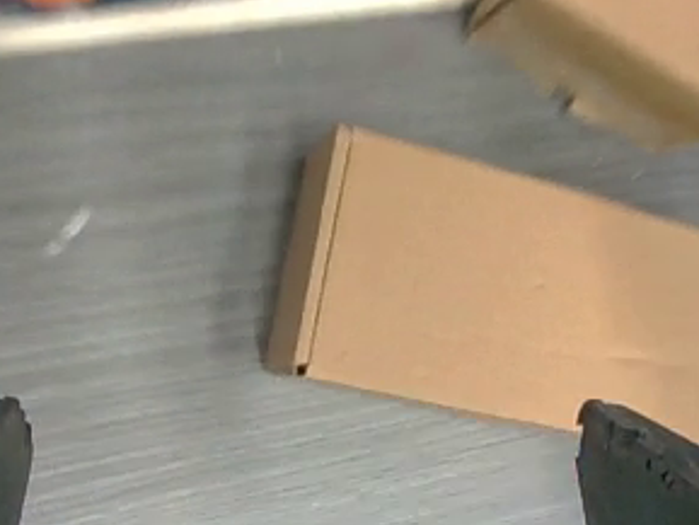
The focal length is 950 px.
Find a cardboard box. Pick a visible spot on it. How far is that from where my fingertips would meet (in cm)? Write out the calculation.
Where the fingertips would meet: at (302, 424), depth ≈ 14.9 cm
Cardboard box: at (448, 279), depth ≈ 35.0 cm
Ahead = object depth - fingertip depth = 35.0 - 14.9 = 20.1 cm
Right of the fingertips ≈ 4.9 cm
Down from the fingertips ≈ -2.9 cm
Distance = sqrt(ahead^2 + right^2 + down^2) = sqrt(20.1^2 + 4.9^2 + (-2.9)^2) = 20.9 cm
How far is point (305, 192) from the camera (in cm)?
37.7
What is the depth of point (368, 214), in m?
0.34
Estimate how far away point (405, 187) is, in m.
0.35
